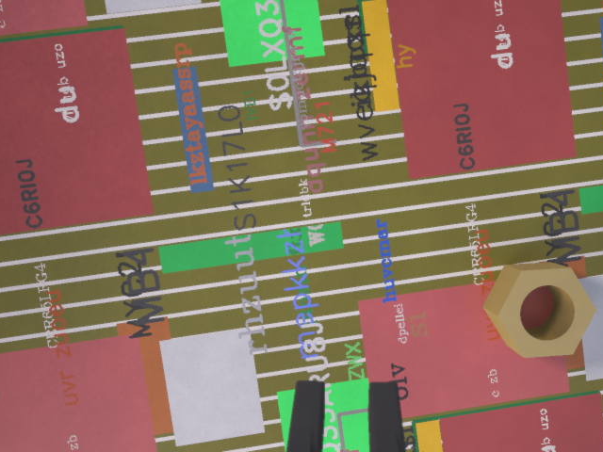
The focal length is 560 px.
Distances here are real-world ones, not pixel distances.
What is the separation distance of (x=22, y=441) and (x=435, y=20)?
26.7 centimetres

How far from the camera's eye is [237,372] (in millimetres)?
259

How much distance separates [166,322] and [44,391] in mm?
62

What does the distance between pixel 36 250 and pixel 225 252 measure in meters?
0.083

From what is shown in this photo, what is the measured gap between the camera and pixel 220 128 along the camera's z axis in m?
0.252

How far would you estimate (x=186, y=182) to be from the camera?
0.254 m

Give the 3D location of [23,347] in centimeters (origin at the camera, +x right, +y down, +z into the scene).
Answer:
(-12.4, 5.5, 25.8)

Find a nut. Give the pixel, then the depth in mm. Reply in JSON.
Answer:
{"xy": [562, 316], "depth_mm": 248}

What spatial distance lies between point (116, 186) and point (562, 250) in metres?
0.207

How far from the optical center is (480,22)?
0.250 meters

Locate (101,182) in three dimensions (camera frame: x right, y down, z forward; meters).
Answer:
(-0.088, -0.019, 0.253)

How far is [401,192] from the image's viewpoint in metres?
0.254

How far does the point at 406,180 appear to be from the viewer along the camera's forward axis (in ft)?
0.833

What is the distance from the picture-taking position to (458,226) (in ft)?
0.838

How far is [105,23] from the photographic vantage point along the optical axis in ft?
0.818
